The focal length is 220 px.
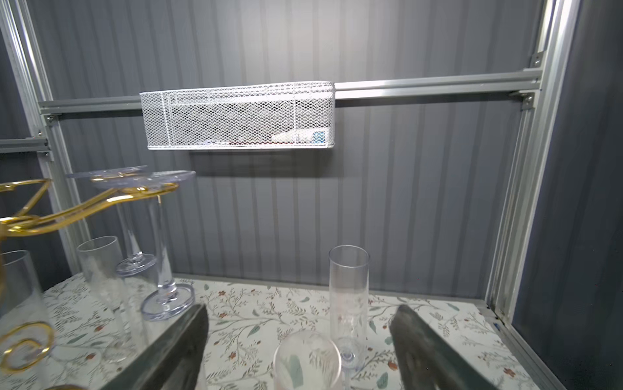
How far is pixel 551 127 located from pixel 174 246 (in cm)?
93.1

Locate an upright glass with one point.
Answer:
(305, 358)

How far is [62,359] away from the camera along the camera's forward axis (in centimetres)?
39.5

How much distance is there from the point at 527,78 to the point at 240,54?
577 millimetres

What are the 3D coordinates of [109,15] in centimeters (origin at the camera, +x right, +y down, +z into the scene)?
(-50.2, -41.6, 51.0)

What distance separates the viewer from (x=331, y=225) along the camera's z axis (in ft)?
1.889

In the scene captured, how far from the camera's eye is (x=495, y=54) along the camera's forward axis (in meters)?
0.442

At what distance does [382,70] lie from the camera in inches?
18.49

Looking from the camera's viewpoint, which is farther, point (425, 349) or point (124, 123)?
point (124, 123)

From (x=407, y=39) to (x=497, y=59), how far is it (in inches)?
6.87

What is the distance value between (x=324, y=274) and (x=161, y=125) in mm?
514

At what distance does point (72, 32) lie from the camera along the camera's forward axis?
0.532 m

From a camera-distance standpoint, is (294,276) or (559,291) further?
(294,276)

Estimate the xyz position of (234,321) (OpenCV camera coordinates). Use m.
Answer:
(-0.170, 0.260, 0.482)

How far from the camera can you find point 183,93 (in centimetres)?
42.4

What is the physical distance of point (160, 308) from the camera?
0.190 meters

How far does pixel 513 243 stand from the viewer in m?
0.504

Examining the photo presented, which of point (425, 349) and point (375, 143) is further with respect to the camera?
point (375, 143)
